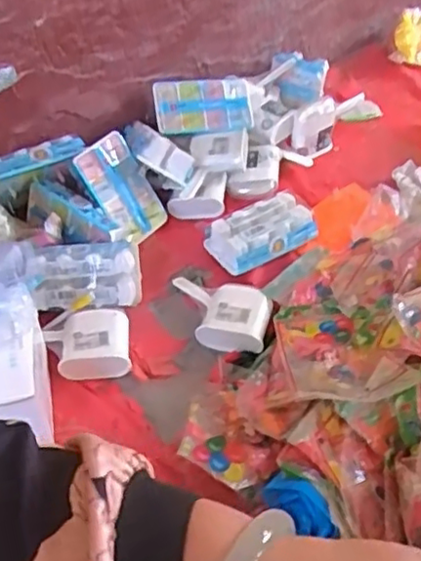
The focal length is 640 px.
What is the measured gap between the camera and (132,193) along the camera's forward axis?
44.91 inches

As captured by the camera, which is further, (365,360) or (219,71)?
(219,71)

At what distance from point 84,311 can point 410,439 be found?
52.9 centimetres

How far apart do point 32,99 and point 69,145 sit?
0.321 ft

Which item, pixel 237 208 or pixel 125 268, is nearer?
pixel 125 268

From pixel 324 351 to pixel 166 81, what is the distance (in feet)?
2.048

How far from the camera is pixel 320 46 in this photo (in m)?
1.483

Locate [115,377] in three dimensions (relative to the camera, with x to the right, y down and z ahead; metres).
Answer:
(-0.144, 0.148, 0.970)

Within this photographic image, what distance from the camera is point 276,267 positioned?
110.4 centimetres

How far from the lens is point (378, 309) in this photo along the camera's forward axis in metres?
0.972

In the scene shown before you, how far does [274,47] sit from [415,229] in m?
0.574

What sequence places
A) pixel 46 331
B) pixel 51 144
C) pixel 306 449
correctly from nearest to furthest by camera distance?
pixel 306 449 → pixel 46 331 → pixel 51 144

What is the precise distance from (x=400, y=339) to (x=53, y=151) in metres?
0.665

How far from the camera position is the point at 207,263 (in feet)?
3.743

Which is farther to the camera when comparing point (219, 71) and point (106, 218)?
point (219, 71)

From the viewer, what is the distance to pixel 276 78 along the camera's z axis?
134.7 centimetres

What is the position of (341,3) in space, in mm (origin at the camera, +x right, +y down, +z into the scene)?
(295, -623, 1452)

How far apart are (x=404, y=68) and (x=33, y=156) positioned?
0.942m

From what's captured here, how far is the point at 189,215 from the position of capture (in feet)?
3.955

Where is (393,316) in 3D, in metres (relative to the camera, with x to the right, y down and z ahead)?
(0.268, 0.054, 0.936)

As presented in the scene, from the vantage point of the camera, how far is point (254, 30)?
1.329 m

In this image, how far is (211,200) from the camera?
3.874 ft

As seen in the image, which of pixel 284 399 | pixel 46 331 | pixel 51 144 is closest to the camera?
pixel 284 399
